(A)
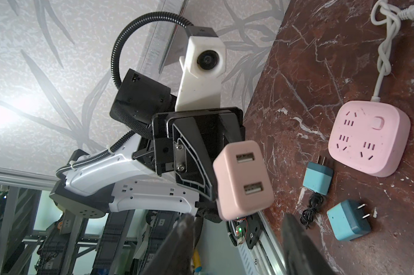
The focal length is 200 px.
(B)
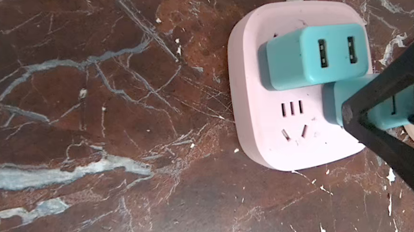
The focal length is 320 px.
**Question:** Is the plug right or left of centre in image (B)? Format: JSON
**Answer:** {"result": "right"}

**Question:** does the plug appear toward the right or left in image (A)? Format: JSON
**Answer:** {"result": "right"}

